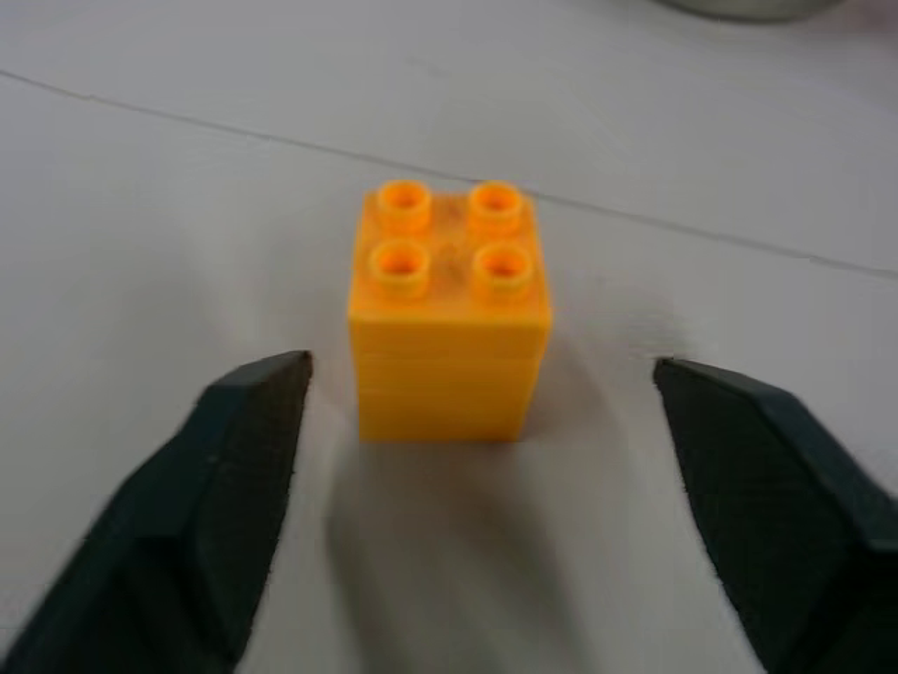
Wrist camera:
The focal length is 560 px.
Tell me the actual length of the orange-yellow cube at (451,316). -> 50 mm.
